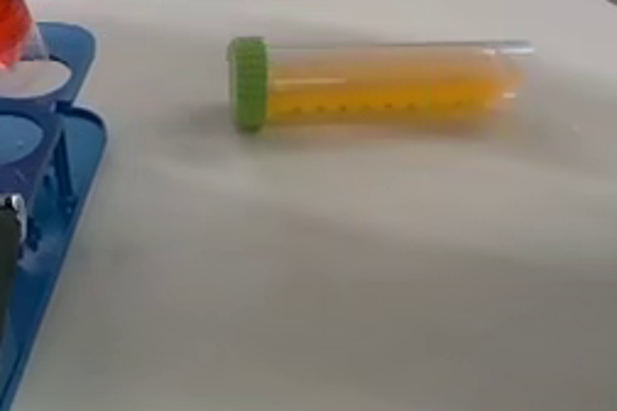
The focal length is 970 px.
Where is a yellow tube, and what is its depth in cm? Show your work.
Pixel: (373, 81)
Edge pixels: (231, 85), (517, 85)
Size in the image = 517 − 231 = 286 px
Real size ≈ 11.5 cm
Depth = focal length × real size / size in the image = 970 × 11.5 / 286 = 39.0 cm
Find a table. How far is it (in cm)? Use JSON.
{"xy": [466, 402], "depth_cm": 28.1}
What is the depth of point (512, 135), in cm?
38.3
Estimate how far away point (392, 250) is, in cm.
33.2
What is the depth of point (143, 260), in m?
0.329
